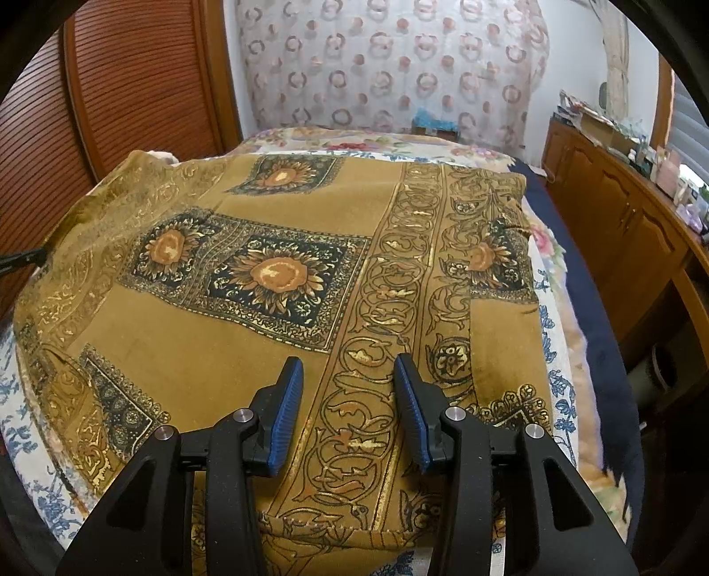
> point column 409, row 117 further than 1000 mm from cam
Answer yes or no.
Yes
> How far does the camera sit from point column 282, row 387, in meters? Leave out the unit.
0.096
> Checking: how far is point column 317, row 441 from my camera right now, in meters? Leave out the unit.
0.098
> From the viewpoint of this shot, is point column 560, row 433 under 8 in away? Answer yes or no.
Yes
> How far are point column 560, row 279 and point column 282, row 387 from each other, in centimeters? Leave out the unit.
69.9
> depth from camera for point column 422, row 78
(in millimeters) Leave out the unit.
1418
